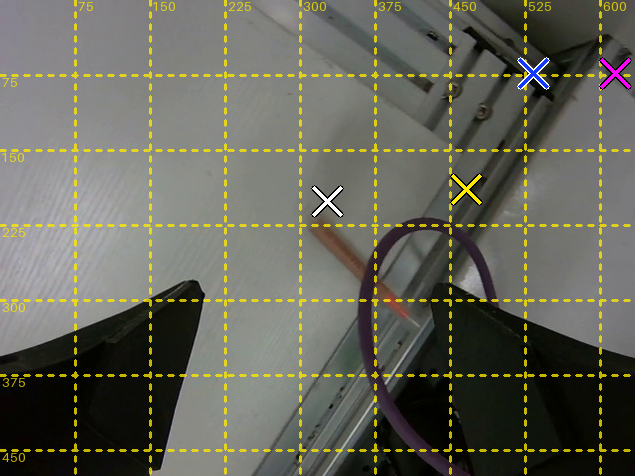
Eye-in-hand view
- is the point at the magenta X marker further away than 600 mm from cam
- No
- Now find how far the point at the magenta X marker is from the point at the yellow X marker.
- 130 mm
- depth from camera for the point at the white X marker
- 266 mm
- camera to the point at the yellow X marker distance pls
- 297 mm
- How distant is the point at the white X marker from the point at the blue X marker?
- 187 mm
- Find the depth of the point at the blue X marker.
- 293 mm
